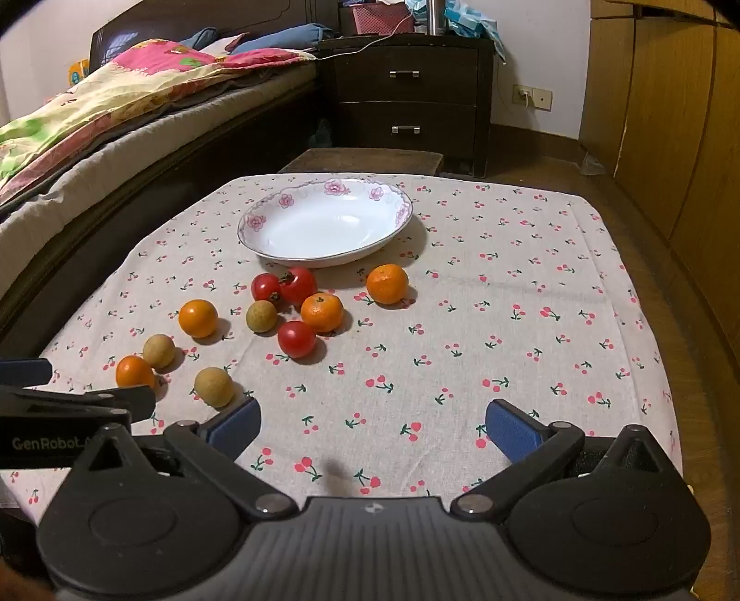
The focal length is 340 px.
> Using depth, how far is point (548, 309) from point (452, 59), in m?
0.955 meters
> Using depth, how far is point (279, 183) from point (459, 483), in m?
0.487 meters
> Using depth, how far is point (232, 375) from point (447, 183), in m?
0.373 meters
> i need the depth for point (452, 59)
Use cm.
80.5 centimeters
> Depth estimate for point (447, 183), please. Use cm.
44.6 centimeters
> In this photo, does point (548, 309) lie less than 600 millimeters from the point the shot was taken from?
Yep
